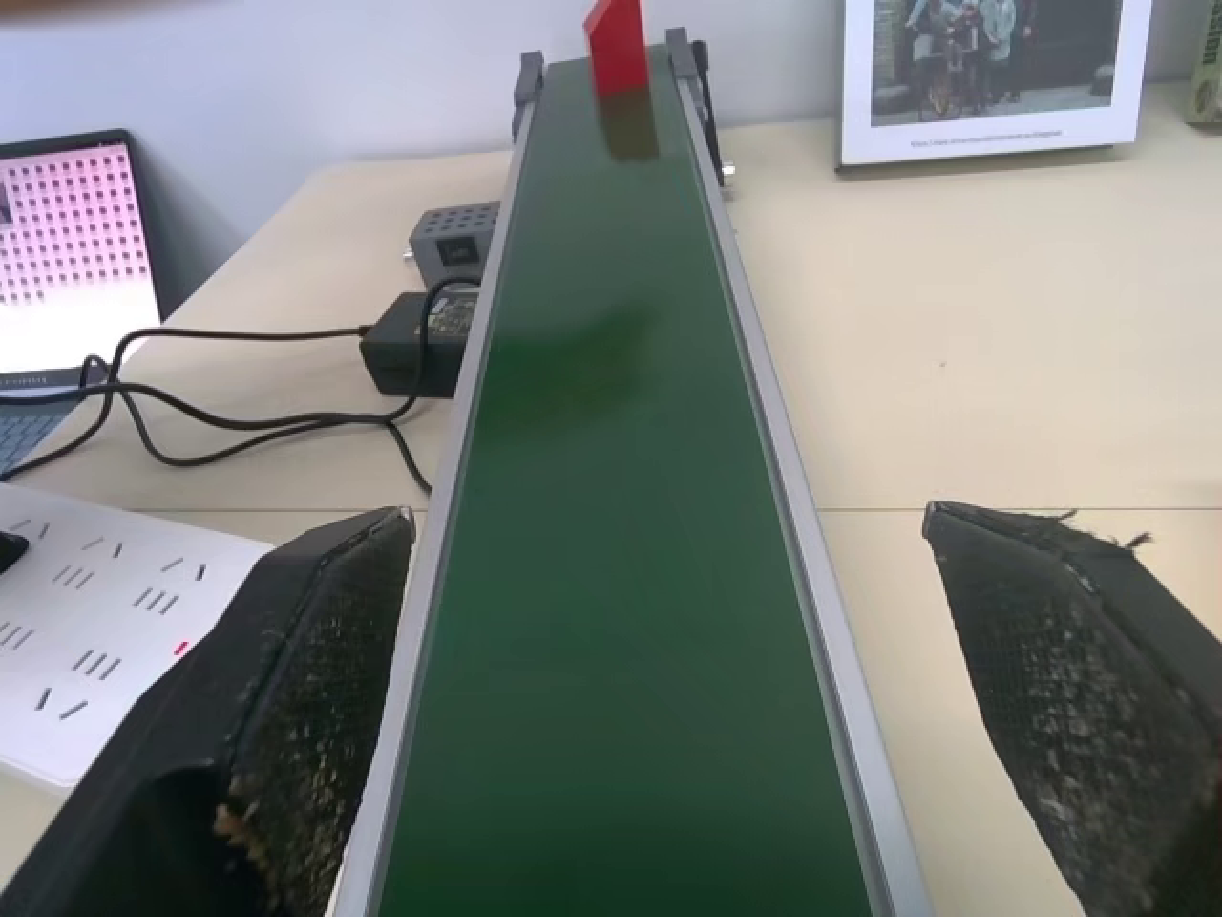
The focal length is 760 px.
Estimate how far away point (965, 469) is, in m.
0.279
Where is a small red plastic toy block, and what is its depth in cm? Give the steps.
Position in the image: (625, 67)
Edge pixels: (590, 50), (644, 42)
Apparent size = √((644 − 590)² + (50 − 42)²) = 55 px
Real size ≈ 3.5 cm
Distance = focal length × real size / apparent size = 760 × 3.5 / 55 = 48.4 cm
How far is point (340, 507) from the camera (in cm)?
32.9
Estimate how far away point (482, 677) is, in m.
0.161
